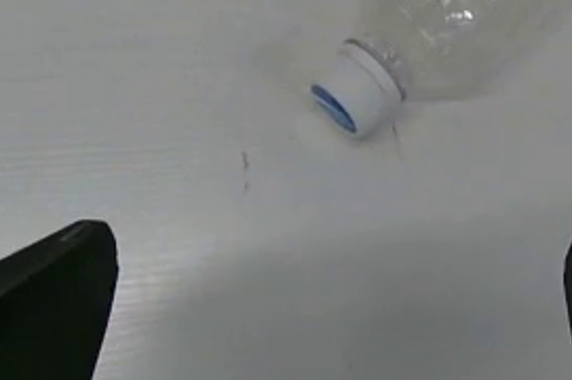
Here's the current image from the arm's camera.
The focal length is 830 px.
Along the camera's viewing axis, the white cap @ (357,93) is thirty-two centimetres out.
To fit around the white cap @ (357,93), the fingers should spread three centimetres.
